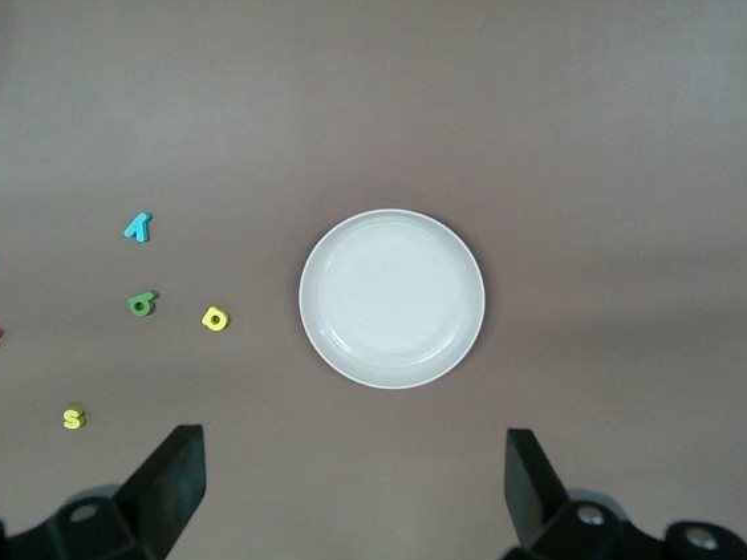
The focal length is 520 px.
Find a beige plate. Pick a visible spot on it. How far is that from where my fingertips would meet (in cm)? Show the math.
Where the fingertips would meet: at (359, 439), depth ≈ 16.4 cm
Beige plate: at (390, 300), depth ≈ 56.9 cm
Forward = object depth − fingertip depth = 56.9 − 16.4 = 40.5 cm
Right of the fingertips ≈ 0.8 cm
Down from the fingertips ≈ -0.7 cm
Straight-line distance = √(forward² + right² + down²) = √(40.5² + 0.8² + (-0.7)²) = 40.5 cm
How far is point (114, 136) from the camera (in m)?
0.560
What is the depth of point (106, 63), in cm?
54.7
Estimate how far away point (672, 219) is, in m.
0.540
